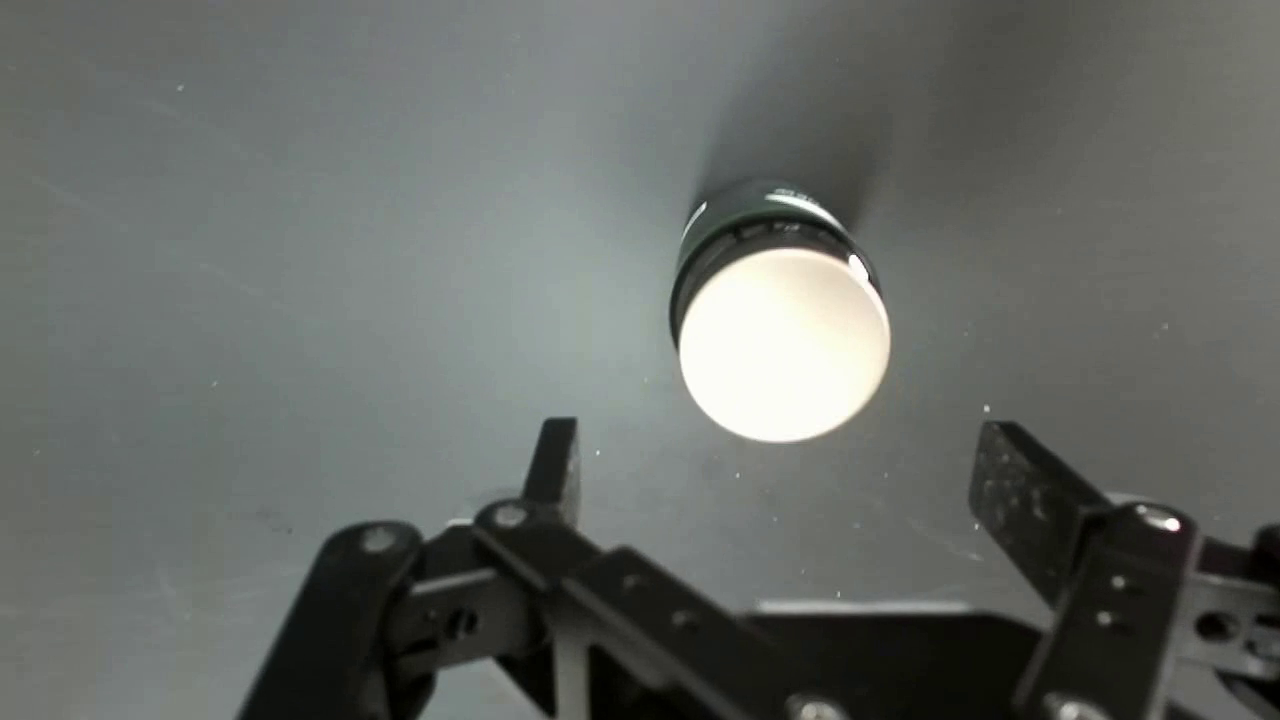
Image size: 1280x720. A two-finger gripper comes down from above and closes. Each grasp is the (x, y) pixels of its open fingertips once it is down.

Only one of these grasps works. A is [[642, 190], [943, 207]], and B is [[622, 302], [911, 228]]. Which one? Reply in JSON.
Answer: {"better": "B", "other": "slips"}

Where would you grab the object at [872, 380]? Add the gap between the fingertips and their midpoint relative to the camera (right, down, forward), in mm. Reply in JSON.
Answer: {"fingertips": [[650, 345], [902, 272]], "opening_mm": 77, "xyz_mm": [38, -16, 219]}

